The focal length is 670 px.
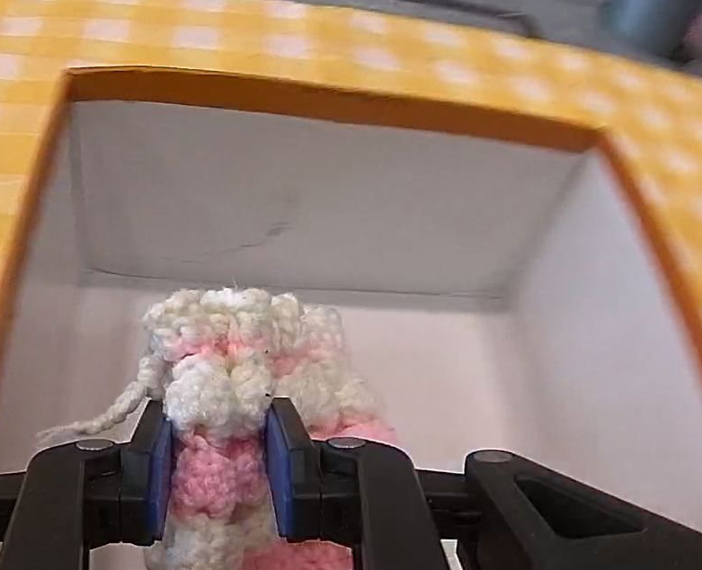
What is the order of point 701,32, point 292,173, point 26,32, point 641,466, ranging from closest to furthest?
point 641,466 → point 292,173 → point 26,32 → point 701,32

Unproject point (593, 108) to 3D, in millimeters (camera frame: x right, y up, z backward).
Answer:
(192, 132, -487)

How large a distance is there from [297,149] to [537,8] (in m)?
1.536

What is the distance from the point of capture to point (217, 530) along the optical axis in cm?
13.0

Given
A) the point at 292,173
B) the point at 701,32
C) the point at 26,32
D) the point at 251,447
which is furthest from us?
the point at 701,32

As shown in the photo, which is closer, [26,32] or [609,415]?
[609,415]

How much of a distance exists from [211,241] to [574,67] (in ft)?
1.266

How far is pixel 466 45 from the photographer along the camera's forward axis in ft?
1.635

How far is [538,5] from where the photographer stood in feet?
5.128

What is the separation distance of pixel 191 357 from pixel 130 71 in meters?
0.120

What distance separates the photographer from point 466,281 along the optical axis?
31.5 cm

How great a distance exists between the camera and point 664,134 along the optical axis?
1.627 feet

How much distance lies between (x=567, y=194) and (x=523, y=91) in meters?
0.226

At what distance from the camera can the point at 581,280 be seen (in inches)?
10.59

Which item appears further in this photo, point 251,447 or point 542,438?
point 542,438

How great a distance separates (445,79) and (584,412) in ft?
0.910

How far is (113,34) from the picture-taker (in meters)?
0.407

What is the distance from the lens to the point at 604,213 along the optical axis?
0.833 ft

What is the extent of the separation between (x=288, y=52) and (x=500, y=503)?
1.305 feet

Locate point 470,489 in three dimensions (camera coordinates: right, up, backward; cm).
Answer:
(1.9, -3.1, -9.8)

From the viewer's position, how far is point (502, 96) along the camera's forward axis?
461mm

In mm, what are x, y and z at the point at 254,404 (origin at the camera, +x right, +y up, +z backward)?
(-19, -24, -135)

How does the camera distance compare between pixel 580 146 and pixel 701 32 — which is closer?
pixel 580 146
